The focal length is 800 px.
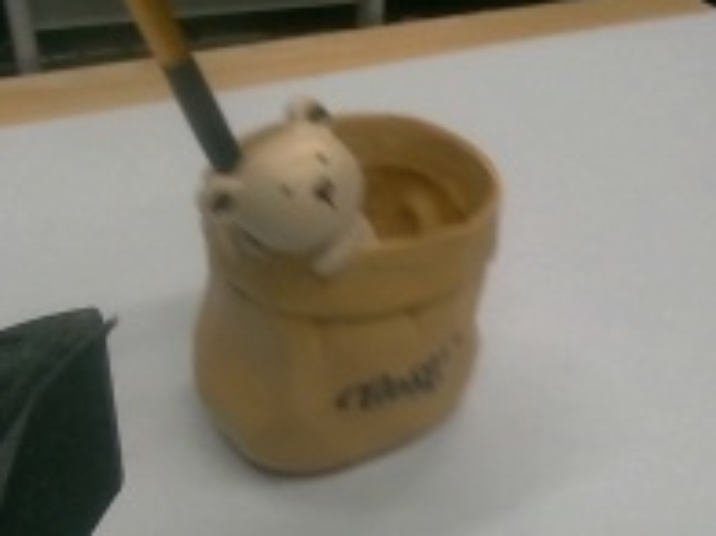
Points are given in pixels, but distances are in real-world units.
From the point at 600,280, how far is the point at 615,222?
0.046 m

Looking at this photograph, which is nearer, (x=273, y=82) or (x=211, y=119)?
(x=211, y=119)

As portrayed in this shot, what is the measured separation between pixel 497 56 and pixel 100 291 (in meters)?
0.293

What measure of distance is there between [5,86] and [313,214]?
1.159 feet

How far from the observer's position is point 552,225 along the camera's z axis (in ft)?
1.109

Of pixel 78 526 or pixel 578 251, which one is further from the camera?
pixel 578 251

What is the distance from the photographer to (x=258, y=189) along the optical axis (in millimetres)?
167

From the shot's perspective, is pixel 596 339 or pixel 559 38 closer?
pixel 596 339

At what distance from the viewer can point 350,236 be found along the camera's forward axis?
0.181 meters

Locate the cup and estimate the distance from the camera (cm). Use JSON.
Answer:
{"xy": [350, 302], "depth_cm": 19.0}

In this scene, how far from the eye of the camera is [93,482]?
0.273 feet

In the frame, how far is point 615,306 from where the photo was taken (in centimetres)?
29.6

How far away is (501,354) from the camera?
10.68 inches

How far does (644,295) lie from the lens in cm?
30.2

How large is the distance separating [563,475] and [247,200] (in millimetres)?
128

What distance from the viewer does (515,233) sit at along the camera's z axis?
1.087ft

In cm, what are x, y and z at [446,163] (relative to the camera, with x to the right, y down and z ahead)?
(2.6, -3.0, 23.2)

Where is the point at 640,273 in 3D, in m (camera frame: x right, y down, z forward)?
(0.114, 0.002, 0.314)
